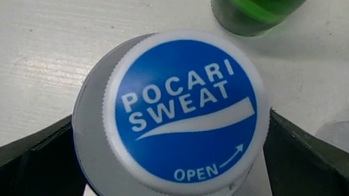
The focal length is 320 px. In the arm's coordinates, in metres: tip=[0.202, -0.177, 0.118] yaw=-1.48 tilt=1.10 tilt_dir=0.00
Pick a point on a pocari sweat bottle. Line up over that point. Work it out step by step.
Pocari sweat bottle: pixel (181, 101)
Spot straight below the gripper: (179, 116)
Gap right in the picture ≈ -0.007 m
Gap up in the picture ≈ -0.001 m
Picture right, in the arm's axes = (cos(yaw), sin(yaw)) = (cos(-1.48), sin(-1.48)) = (0.091, -0.996)
Picture up, in the arm's axes = (-sin(yaw), cos(yaw)) = (0.996, 0.091)
Move = gap right × picture right + gap up × picture up = -0.007 × (0.091, -0.996) + (-0.001) × (0.996, 0.091) = (-0.002, 0.007) m
Target = tip + move = (0.202, -0.177) + (-0.002, 0.007) = (0.200, -0.170) m
Length of the move = √((-0.002)² + 0.007²) = 0.007 m
Lined up before the move (within 0.02 m)? 0.007 < 0.02, so yes
